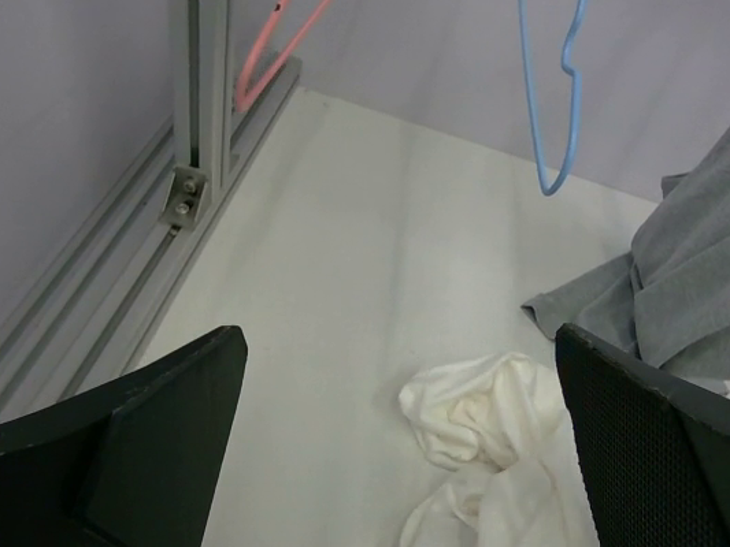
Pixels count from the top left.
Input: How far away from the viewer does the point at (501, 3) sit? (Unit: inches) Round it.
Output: roughly 25 inches
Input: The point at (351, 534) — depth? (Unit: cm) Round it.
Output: roughly 40 centimeters
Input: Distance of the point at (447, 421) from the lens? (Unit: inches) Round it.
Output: roughly 18 inches
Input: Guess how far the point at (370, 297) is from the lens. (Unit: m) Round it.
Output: roughly 0.55 meters
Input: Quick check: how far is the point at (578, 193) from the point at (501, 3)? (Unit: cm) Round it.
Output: roughly 29 centimeters
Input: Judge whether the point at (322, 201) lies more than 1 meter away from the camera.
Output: no
